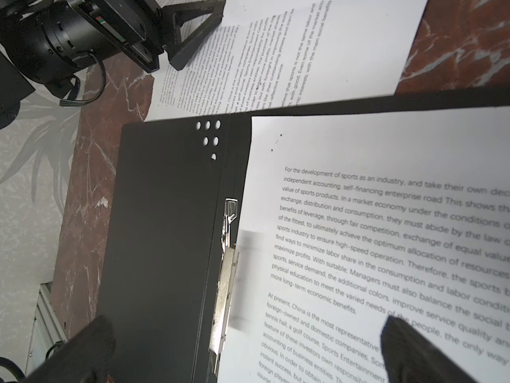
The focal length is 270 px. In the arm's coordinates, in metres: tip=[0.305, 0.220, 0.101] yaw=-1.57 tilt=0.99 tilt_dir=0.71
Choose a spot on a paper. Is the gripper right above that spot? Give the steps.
Paper: at (462, 220)
Spot straight below the gripper: (349, 294)
Gap right in the picture ≈ 0.056 m
Gap up in the picture ≈ 0.035 m
Picture right, in the arm's axes = (cos(yaw), sin(yaw)) = (cos(-1.57), sin(-1.57)) = (0.001, -1.000)
Picture up, in the arm's axes = (-sin(yaw), cos(yaw)) = (1.000, 0.001)
Move = gap right × picture right + gap up × picture up = 0.056 × (0.001, -1.000) + 0.035 × (1.000, 0.001) = (0.035, -0.056) m
New position = tip + move = (0.305, 0.220) + (0.035, -0.056) = (0.340, 0.164) m
Length of the move = √(0.035² + (-0.056)²) = 0.066 m
Lined up (within 0.02 m)? 0.066 ≥ 0.02, so no
